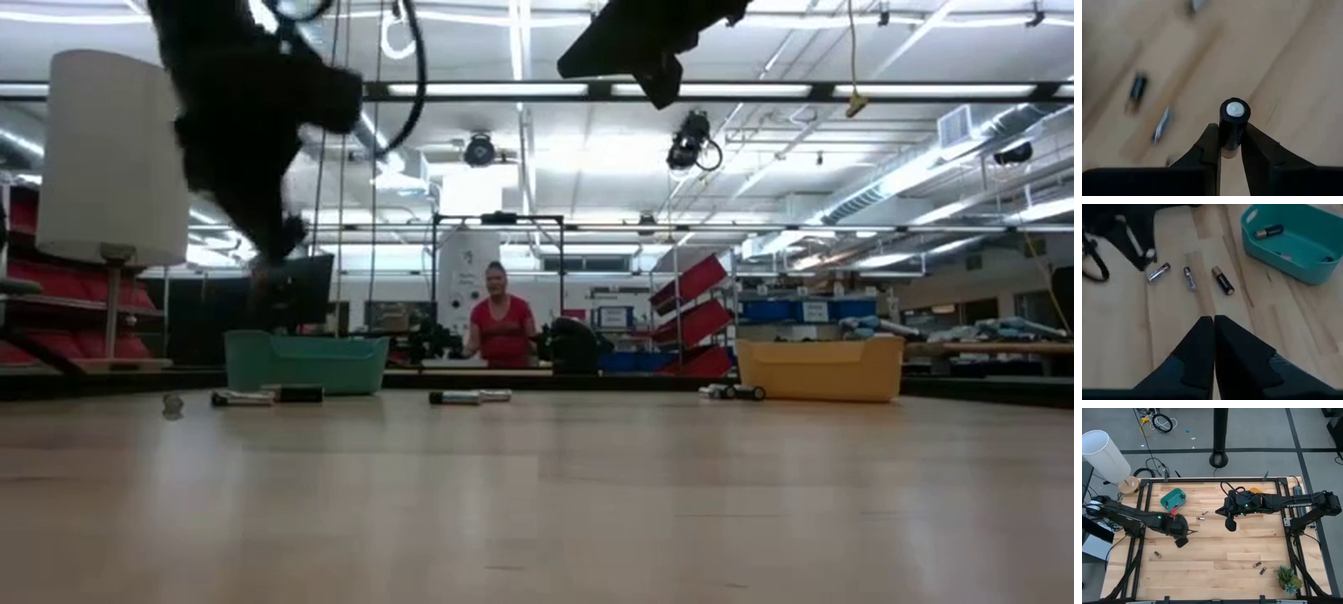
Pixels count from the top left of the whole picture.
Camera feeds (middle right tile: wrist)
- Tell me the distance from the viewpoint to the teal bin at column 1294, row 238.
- 48.8 cm
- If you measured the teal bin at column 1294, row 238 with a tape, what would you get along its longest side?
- 16.3 cm
